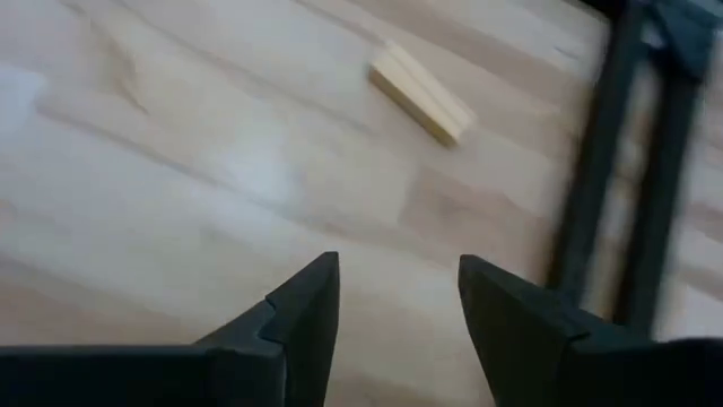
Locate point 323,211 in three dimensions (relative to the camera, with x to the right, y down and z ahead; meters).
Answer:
(-0.027, 0.005, 0.222)

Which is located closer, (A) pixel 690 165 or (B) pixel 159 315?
(B) pixel 159 315

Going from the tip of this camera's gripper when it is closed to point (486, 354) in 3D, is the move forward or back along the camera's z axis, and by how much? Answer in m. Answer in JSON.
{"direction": "back", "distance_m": 0.023}

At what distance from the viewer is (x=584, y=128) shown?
0.27 metres

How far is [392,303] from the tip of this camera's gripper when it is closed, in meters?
0.12

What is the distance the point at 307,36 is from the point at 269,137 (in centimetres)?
7.3

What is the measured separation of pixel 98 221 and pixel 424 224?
18.5cm

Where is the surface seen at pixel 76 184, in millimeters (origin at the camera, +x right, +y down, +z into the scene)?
(-159, -10, 198)

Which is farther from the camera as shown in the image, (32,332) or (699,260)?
(699,260)

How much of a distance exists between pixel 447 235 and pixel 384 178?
55 mm

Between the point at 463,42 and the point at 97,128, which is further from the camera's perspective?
the point at 463,42

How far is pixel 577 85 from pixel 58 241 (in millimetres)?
350

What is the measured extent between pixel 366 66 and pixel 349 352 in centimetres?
18.0

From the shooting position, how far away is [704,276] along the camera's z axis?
0.27m

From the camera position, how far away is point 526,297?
7.5 cm

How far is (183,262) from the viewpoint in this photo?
0.663 ft

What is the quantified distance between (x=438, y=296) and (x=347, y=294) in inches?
2.25

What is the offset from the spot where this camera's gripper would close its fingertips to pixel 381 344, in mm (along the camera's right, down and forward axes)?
(-3, 64, 107)

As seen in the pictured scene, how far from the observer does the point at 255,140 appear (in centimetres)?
22.1

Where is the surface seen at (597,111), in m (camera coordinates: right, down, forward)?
(0.166, -0.067, 0.265)

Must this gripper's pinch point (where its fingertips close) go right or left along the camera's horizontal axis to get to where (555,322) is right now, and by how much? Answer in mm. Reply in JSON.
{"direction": "right", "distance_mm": 22}

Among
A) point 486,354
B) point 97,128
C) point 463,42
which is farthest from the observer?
point 463,42

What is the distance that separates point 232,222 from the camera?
0.692 ft

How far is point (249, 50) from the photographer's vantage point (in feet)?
0.75

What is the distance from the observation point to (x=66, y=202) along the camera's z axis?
195 millimetres

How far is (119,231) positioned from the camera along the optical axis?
19.8cm

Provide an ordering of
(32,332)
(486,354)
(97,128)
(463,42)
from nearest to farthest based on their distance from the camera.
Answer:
1. (486,354)
2. (32,332)
3. (97,128)
4. (463,42)
